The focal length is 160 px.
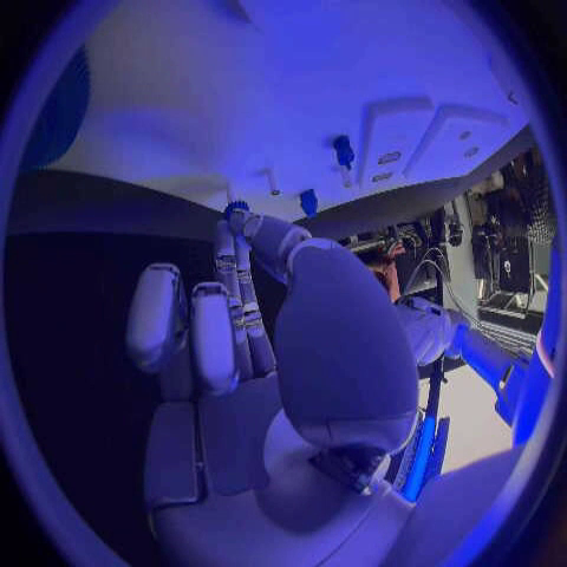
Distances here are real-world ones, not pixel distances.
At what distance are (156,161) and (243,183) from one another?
0.080m

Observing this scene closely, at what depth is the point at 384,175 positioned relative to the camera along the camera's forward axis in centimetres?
14.4

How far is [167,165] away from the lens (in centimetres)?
8.4

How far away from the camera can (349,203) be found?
242mm

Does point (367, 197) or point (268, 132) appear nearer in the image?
point (268, 132)

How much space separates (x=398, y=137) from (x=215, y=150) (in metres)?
0.141

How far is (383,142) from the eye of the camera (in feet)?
0.306

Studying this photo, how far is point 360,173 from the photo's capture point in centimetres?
14.7

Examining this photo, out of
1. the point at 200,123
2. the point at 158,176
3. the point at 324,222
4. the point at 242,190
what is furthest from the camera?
the point at 324,222

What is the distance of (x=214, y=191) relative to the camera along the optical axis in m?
0.136

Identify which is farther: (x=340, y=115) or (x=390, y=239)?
(x=390, y=239)

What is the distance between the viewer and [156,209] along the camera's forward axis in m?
0.130

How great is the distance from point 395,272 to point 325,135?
1633mm

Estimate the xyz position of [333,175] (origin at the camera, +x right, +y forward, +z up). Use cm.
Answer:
(5.9, 15.3, 9.5)

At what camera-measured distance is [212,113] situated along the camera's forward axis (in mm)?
63

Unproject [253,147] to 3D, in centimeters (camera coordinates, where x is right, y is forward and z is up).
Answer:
(-1.9, 9.7, 7.8)

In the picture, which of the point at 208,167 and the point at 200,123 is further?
the point at 208,167

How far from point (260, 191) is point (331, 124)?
93 mm

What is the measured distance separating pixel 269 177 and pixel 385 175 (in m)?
0.133

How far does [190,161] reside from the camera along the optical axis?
9.0 cm

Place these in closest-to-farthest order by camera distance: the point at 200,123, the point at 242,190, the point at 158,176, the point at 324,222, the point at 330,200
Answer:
the point at 200,123 → the point at 158,176 → the point at 242,190 → the point at 330,200 → the point at 324,222

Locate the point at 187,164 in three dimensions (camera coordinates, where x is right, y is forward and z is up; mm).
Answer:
(-67, 92, 69)
